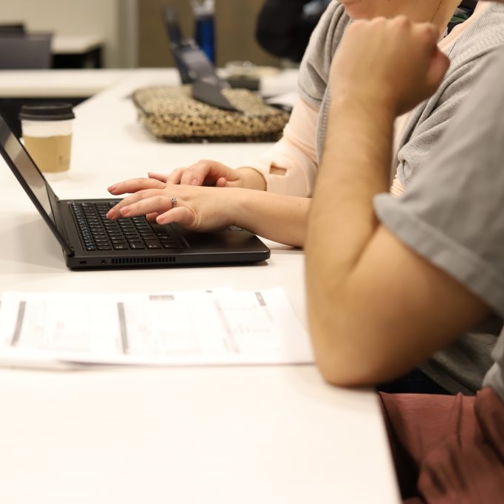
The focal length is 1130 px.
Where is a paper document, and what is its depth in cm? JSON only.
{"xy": [135, 328], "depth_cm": 103.6}
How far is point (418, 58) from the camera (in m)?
0.999
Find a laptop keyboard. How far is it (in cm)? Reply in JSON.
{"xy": [119, 230], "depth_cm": 126.0}
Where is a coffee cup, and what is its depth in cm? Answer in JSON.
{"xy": [48, 134], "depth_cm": 155.1}
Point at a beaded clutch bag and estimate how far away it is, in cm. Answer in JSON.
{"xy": [207, 119], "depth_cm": 179.3}
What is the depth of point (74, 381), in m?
0.971
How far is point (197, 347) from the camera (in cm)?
100.6
